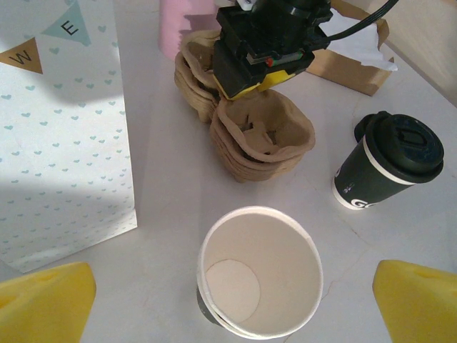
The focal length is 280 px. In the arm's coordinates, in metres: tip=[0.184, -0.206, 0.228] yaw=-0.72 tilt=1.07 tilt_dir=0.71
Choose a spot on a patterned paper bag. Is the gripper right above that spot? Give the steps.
Patterned paper bag: pixel (65, 136)
Going straight down, the gripper lands at: (178, 332)
Error right in the image ≈ -0.086 m
Error up in the image ≈ 0.079 m
Image right, in the arm's axes = (cos(yaw), sin(yaw)) = (cos(-0.72), sin(-0.72)) = (0.752, -0.659)
Image up, in the arm's axes = (-sin(yaw), cos(yaw)) = (0.659, 0.752)
Move = error right · image right + error up · image up = -0.086 · (0.752, -0.659) + 0.079 · (0.659, 0.752) = (-0.013, 0.116) m
Goal = tip + move = (0.184, -0.206) + (-0.013, 0.116) = (0.171, -0.090) m
Distance to move = √((-0.013)² + 0.116²) = 0.117 m
Lined up (within 0.02 m)? 0.117 ≥ 0.02, so no
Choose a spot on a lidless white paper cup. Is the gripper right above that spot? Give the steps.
Lidless white paper cup: pixel (275, 246)
Going straight down, the gripper lands at: (178, 332)
Error right in the image ≈ 0.070 m
Error up in the image ≈ 0.059 m
Image right, in the arm's axes = (cos(yaw), sin(yaw)) = (cos(-0.72), sin(-0.72)) = (0.752, -0.659)
Image up, in the arm's axes = (-sin(yaw), cos(yaw)) = (0.659, 0.752)
Move = error right · image right + error up · image up = 0.070 · (0.752, -0.659) + 0.059 · (0.659, 0.752) = (0.092, -0.002) m
Goal = tip + move = (0.184, -0.206) + (0.092, -0.002) = (0.276, -0.208) m
Distance to move = √(0.092² + (-0.002)²) = 0.092 m
Lined up (within 0.02 m)? 0.092 ≥ 0.02, so no
